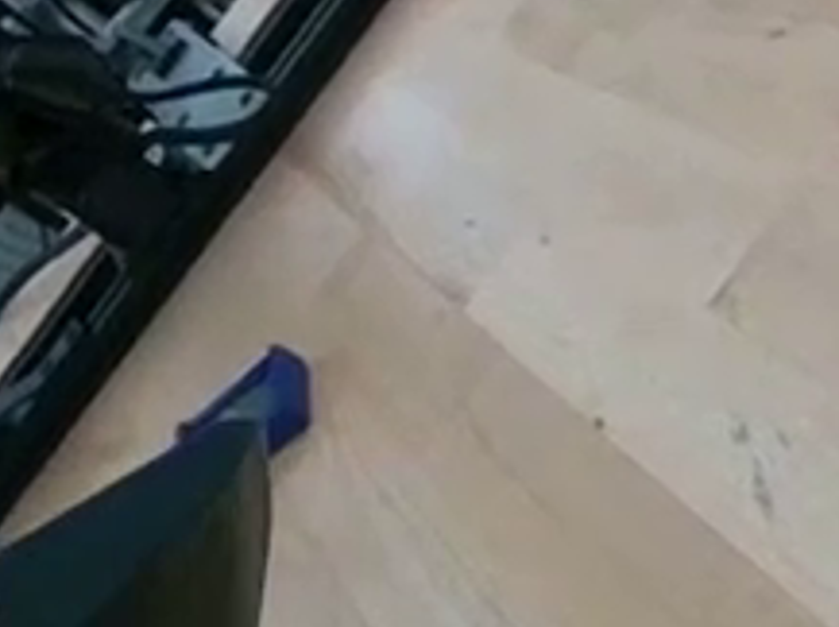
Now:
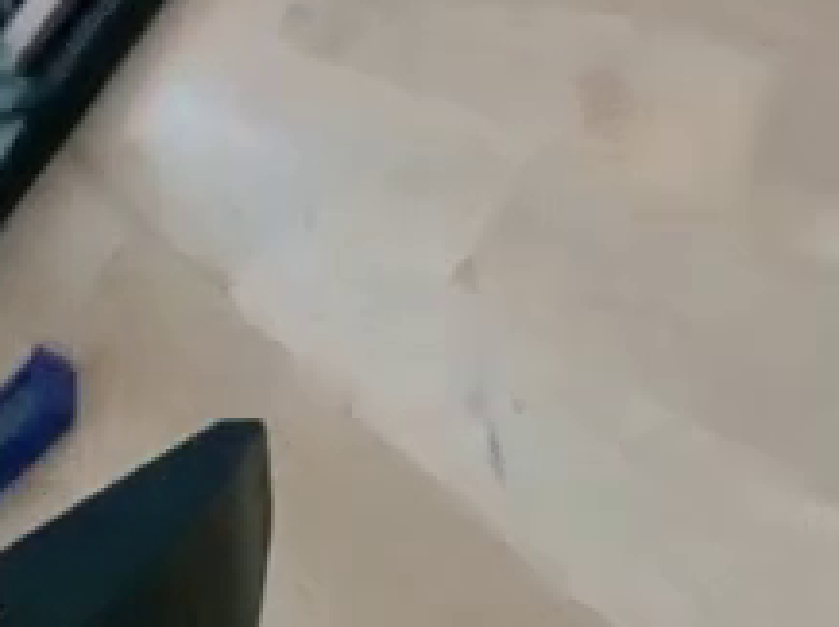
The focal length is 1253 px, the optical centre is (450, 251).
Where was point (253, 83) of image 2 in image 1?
[482, 91]
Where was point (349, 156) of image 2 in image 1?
[590, 173]
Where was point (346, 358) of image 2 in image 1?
[593, 380]
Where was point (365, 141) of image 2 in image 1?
[606, 158]
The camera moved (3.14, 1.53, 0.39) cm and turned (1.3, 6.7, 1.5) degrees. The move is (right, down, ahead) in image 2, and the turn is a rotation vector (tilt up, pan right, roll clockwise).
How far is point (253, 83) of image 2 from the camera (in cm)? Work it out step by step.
In image 1: (482, 91)
Lens distortion: small
With the camera's turn undone = (482, 91) rotated by (-1.3, -6.7, -1.5) degrees = (331, 120)
Parallax in x = 331 - 253 = 78 px
Pixels from centre = 331 - 450 = -119 px
Depth = (focal length * move right - pixels from centre * move ahead) / parallax = (1253 * 3.14 - (-119) * 0.39) / 78 = (3934.42 - (-46.41)) / 78 = 3980.83 / 78 = 51.0 cm
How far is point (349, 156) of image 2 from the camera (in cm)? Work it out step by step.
In image 1: (590, 173)
Lens distortion: small
With the camera's turn undone = (590, 173) rotated by (-1.3, -6.7, -1.5) degrees = (441, 200)
Parallax in x = 441 - 349 = 92 px
Pixels from centre = 441 - 450 = -9 px
Depth = (focal length * move right - pixels from centre * move ahead) / parallax = (1253 * 3.14 - (-9) * 0.39) / 92 = (3934.42 - (-3.51)) / 92 = 3937.93 / 92 = 42.8 cm
